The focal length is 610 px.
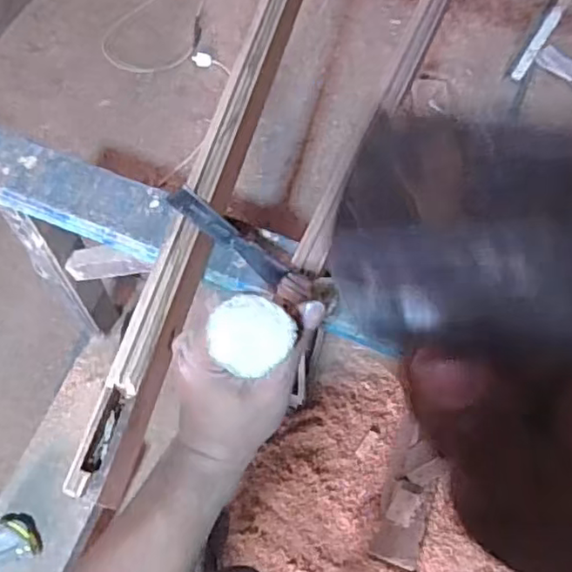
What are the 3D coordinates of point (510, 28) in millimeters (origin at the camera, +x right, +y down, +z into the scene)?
(652, -748, 1789)

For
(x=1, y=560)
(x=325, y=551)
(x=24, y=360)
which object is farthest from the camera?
(x=24, y=360)

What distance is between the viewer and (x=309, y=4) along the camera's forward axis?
5.906 ft

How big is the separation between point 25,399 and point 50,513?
46.8 cm

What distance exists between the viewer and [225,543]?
129.5 centimetres

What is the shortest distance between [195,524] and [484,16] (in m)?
1.859

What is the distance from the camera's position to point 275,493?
1.339 metres

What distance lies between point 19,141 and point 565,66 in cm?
160.8

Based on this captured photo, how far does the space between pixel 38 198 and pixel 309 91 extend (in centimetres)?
112.3

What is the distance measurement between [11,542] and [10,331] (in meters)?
0.625

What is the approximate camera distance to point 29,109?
152.9cm

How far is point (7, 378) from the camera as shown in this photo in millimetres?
1436

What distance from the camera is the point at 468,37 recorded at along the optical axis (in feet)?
5.982

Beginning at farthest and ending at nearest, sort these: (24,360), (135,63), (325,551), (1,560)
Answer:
1. (135,63)
2. (24,360)
3. (325,551)
4. (1,560)

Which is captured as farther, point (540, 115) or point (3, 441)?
point (540, 115)

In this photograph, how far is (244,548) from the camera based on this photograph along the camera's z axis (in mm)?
1295

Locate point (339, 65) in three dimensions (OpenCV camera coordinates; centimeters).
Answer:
(15.1, -61.8, 172.7)

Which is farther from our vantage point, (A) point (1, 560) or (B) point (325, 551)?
(B) point (325, 551)

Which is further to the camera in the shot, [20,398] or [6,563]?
[20,398]

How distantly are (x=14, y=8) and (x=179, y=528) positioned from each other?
5.545 feet

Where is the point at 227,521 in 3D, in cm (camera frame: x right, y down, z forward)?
(-12.5, 50.7, 131.0)

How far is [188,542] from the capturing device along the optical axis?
38.2 cm

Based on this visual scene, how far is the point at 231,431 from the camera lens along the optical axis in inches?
15.63
